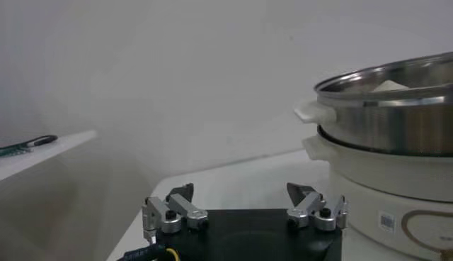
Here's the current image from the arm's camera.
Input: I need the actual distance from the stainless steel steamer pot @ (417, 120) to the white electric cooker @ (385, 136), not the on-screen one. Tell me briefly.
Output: Straight line: 3.4cm.
